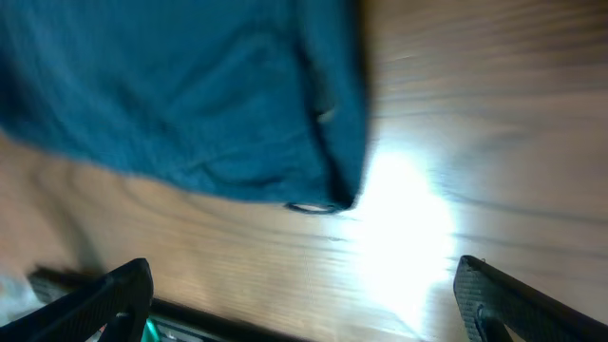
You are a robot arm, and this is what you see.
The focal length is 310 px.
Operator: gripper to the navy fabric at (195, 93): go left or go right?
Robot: Left
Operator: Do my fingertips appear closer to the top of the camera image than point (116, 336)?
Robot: Yes
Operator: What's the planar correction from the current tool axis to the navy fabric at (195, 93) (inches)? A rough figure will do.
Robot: 3 inches to the left and 1 inch up
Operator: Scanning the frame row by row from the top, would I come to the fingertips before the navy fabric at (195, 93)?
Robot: No
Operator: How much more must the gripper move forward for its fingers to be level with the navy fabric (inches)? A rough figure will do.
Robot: 7 inches
